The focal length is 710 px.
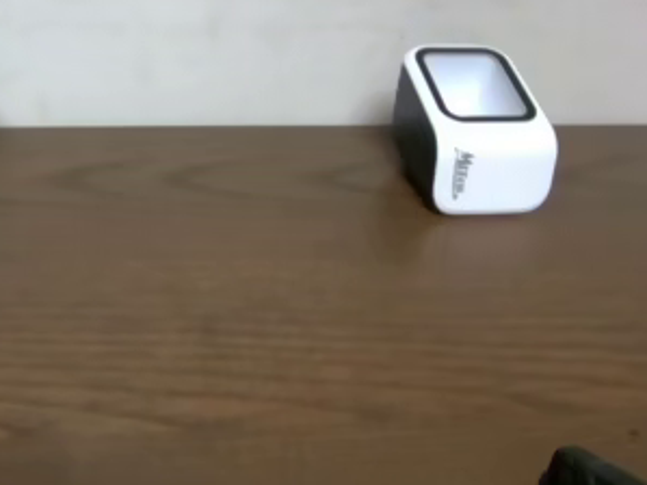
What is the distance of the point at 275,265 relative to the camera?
1.461 feet

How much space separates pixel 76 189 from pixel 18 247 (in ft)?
0.279

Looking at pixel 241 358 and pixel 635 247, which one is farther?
pixel 635 247

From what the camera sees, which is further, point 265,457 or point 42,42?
point 42,42

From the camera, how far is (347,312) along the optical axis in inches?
16.28

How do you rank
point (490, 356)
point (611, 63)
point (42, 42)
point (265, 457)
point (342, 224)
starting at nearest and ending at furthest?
point (265, 457)
point (490, 356)
point (342, 224)
point (42, 42)
point (611, 63)

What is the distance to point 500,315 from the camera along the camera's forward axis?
43.1cm

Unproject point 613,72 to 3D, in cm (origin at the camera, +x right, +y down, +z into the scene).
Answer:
(25.3, -15.2, 67.8)

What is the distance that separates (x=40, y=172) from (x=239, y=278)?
0.658 feet

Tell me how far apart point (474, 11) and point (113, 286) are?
0.391 meters

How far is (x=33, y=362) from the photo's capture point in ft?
1.122

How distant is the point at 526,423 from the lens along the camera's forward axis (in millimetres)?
358

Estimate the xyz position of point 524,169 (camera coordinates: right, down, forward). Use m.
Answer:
(0.134, -0.050, 0.511)

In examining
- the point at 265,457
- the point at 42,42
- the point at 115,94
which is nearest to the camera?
the point at 265,457

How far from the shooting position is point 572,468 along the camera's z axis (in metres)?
0.095

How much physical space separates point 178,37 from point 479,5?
252 millimetres

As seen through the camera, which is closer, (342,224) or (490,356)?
(490,356)

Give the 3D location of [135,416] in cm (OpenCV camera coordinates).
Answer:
(-8.9, 8.2, 32.2)

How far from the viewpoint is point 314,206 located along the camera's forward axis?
51.3 cm

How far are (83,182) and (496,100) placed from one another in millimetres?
305

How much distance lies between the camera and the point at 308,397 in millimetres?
351

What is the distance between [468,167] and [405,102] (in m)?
0.081

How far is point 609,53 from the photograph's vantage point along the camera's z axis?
666mm
